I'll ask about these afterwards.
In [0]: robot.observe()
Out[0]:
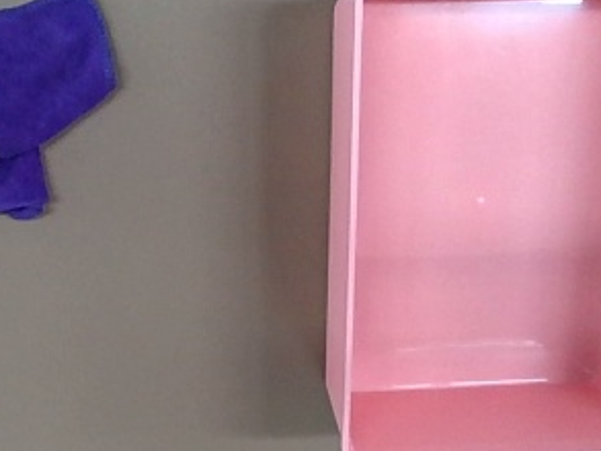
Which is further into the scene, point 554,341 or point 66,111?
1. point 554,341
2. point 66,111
1. point 554,341
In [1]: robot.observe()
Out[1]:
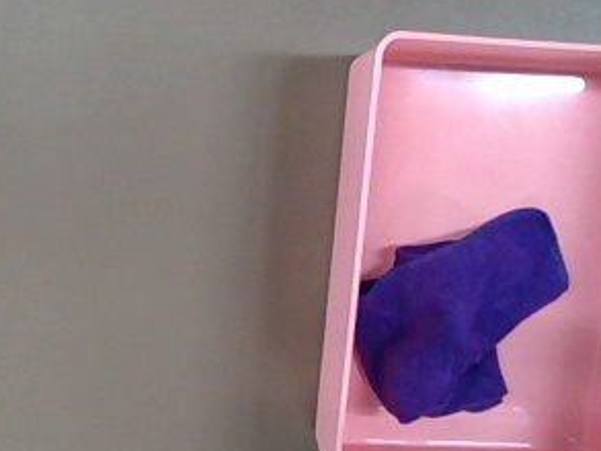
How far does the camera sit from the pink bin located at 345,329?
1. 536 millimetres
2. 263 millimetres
1. 536 millimetres
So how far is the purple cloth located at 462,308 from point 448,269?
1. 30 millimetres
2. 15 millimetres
1. 30 millimetres
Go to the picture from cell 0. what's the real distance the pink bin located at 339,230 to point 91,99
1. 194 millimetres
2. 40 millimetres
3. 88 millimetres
1. 194 millimetres
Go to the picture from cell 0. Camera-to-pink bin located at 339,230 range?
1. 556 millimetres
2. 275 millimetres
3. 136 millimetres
1. 556 millimetres
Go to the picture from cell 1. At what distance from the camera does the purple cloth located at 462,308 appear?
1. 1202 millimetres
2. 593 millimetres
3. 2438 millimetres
2. 593 millimetres
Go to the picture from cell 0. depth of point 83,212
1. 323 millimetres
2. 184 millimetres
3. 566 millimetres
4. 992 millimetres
3. 566 millimetres
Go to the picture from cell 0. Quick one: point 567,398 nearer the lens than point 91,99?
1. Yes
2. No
2. No
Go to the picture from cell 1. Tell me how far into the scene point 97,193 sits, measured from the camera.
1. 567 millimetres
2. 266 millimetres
1. 567 millimetres
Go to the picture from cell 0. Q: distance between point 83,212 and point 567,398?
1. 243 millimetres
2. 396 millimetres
2. 396 millimetres
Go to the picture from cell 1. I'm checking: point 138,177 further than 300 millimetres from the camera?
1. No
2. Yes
2. Yes
